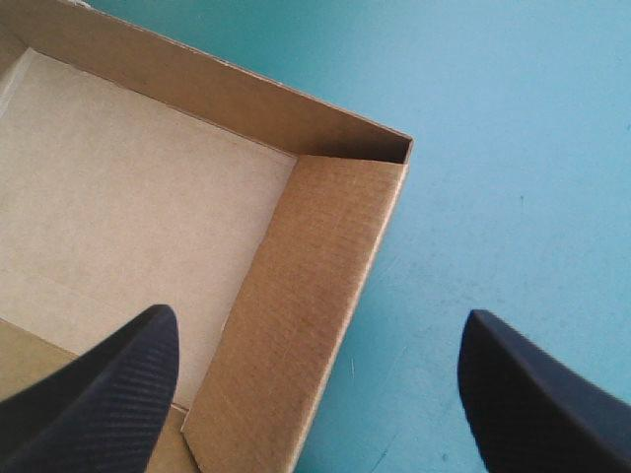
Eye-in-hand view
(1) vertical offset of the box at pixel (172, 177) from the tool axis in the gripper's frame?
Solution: 2.1cm down.
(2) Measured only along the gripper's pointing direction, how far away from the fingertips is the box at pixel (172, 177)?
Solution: 21.5cm.
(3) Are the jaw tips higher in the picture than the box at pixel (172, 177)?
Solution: No.
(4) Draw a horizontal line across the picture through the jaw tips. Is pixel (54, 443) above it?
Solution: No.
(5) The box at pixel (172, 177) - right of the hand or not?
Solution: No.
